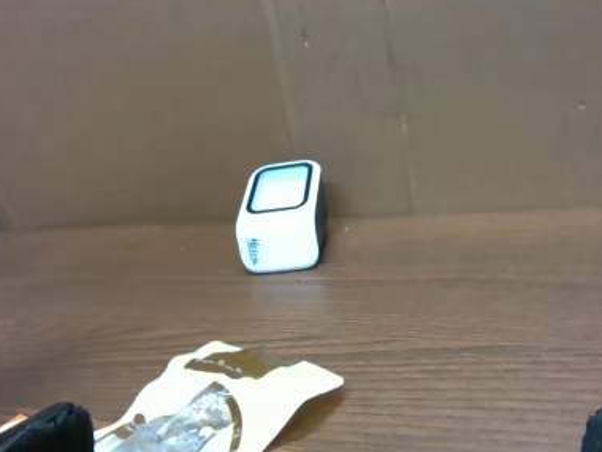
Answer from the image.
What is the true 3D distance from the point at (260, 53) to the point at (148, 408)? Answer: 0.431m
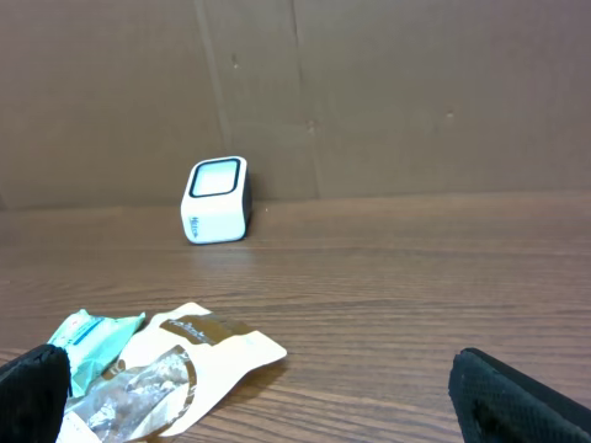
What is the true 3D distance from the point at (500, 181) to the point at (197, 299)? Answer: 0.443m
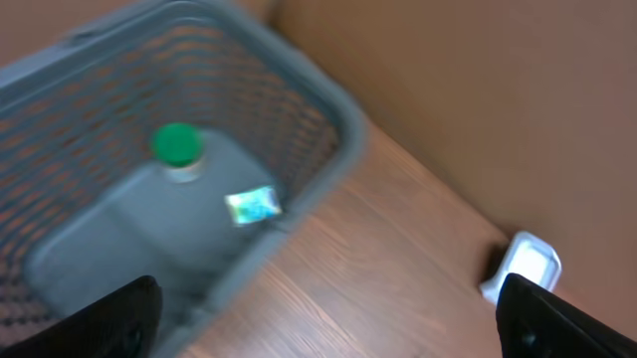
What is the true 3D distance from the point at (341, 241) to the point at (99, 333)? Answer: 0.547m
